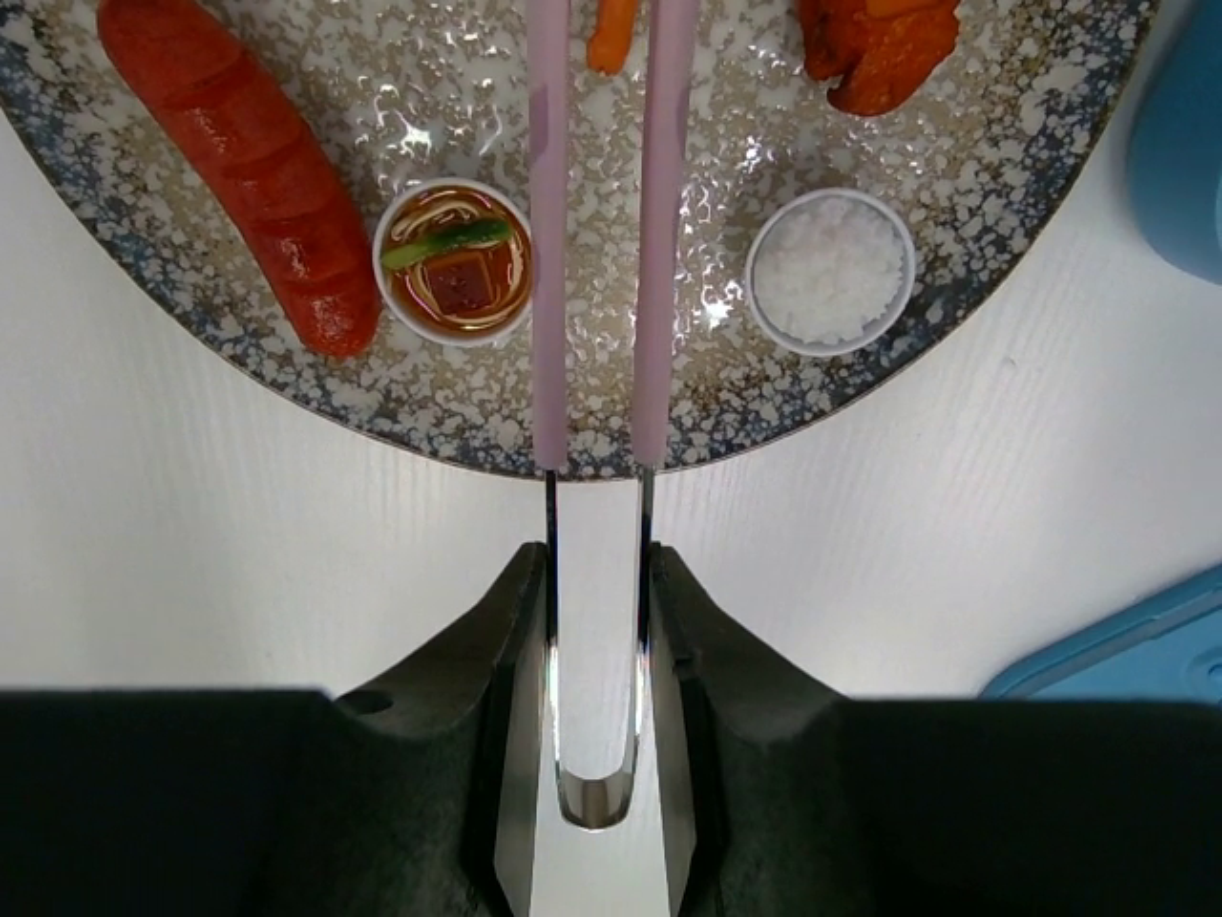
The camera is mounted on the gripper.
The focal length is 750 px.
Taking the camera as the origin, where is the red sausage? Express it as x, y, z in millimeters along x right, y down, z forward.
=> -88, -68, 173
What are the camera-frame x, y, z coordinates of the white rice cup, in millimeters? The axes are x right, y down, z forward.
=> 53, -48, 181
